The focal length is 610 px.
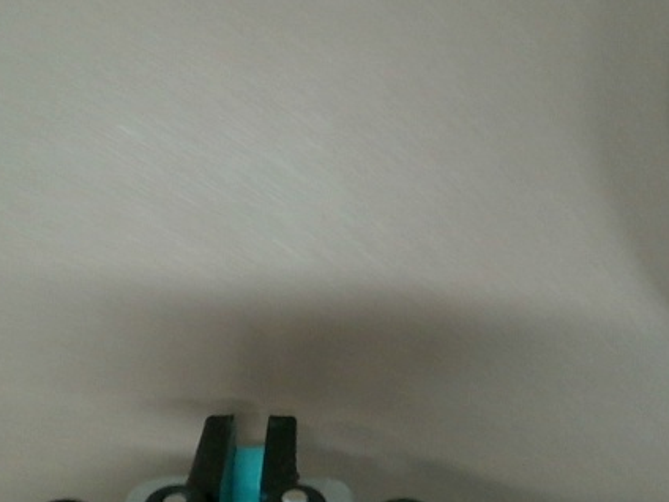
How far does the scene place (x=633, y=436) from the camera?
17.7cm

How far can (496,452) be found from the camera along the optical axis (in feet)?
0.575

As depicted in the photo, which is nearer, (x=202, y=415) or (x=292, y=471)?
(x=292, y=471)

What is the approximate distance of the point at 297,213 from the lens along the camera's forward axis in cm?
17.3

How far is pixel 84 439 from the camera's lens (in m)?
0.170

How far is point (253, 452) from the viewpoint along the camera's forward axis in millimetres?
150

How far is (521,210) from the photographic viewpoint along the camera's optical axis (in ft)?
0.576

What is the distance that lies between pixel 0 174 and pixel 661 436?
0.658ft

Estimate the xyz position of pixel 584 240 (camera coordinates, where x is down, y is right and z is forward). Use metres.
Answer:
(-0.003, 0.070, 0.176)

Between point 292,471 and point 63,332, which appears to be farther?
point 63,332

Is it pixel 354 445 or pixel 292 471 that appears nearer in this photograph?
pixel 292 471

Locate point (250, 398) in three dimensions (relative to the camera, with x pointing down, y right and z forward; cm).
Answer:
(4.1, -2.4, 17.2)

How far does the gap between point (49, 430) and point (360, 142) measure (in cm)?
12.0

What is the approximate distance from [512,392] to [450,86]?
0.287ft

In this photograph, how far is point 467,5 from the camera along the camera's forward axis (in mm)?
175

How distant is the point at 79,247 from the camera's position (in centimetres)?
17.0

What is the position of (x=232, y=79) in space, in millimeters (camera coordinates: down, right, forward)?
(-49, -29, 172)

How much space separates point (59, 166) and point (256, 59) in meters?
0.065

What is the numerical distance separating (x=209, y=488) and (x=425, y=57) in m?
0.126

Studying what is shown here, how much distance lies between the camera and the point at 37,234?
6.66 inches

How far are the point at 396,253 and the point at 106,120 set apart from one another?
9.1 centimetres
